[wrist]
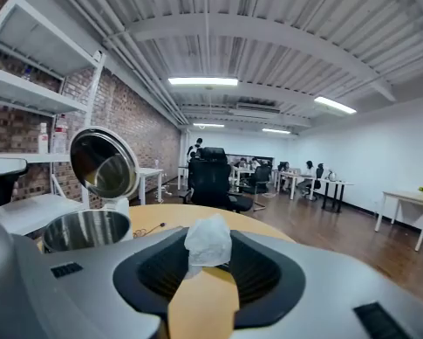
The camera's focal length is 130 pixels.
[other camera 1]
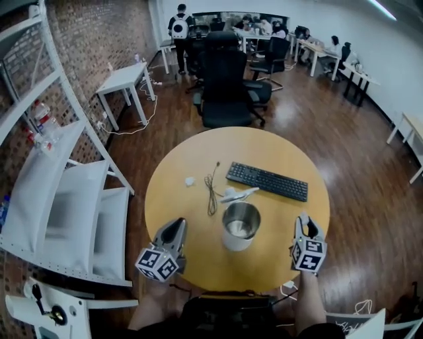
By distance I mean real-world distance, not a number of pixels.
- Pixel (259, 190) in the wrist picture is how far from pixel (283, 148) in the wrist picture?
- Straight-line distance, pixel (283, 148) in the wrist picture to pixel (259, 190) in the wrist picture: 3.10 m.
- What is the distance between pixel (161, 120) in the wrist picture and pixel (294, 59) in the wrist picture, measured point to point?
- The direct distance between pixel (161, 120) in the wrist picture and pixel (294, 59) in the wrist picture works out to 3.65 m.
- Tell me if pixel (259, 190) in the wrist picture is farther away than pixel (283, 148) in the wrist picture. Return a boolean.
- false
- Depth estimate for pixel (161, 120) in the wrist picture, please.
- Pixel (161, 120) in the wrist picture is at a depth of 3.75 m.
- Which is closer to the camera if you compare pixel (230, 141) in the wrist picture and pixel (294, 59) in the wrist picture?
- Comparing how far pixel (230, 141) in the wrist picture and pixel (294, 59) in the wrist picture are from the camera, the nearer is pixel (294, 59) in the wrist picture.
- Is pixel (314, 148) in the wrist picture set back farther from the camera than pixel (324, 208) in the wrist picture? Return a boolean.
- true
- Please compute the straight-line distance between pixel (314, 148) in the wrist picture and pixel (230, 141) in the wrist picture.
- A string stretched from pixel (314, 148) in the wrist picture to pixel (230, 141) in the wrist picture would measure 3.07 m.
